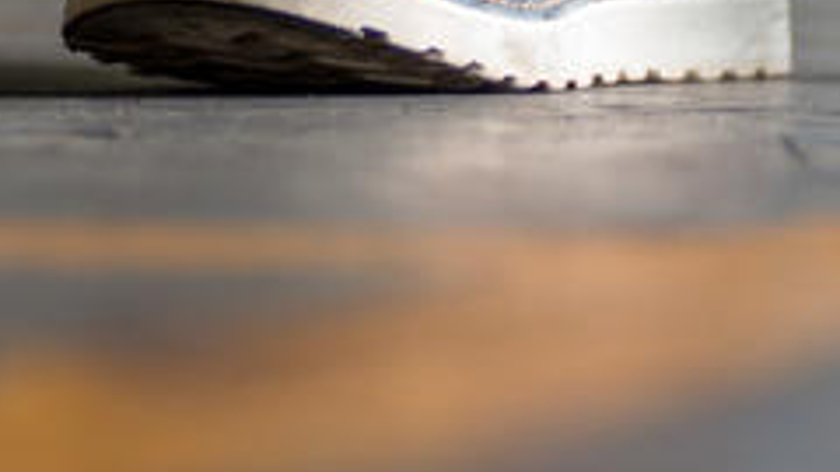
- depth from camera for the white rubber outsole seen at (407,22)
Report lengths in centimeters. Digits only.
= 176.2
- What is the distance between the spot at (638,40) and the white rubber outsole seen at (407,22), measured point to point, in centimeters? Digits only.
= 14.5
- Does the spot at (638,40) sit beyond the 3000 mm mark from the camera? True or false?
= false
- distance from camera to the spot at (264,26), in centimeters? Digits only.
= 175.2
